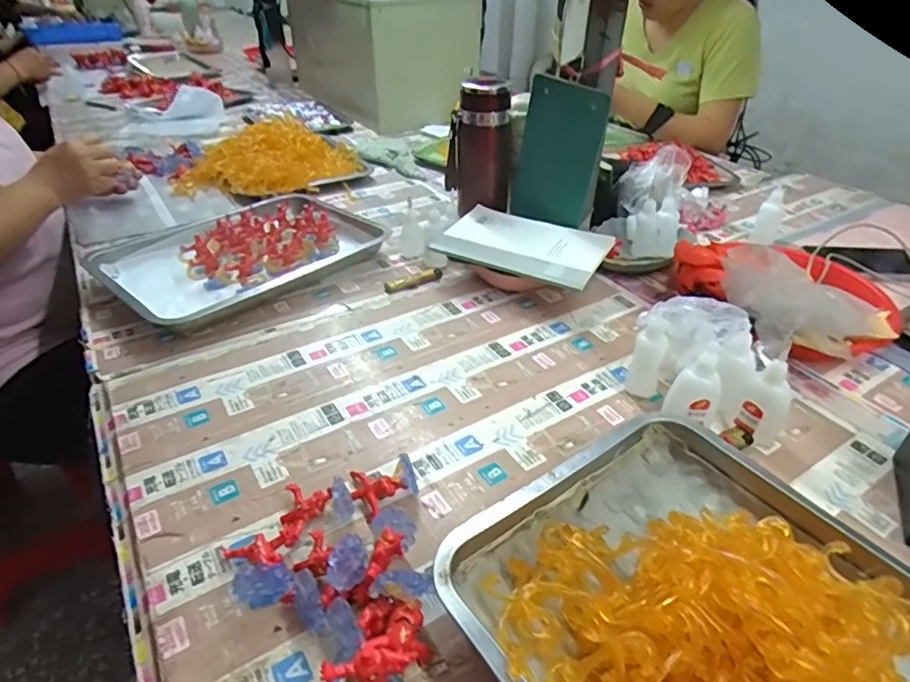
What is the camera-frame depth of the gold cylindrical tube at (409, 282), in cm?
74.0
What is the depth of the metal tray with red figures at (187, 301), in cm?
80.3
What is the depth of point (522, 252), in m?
0.686
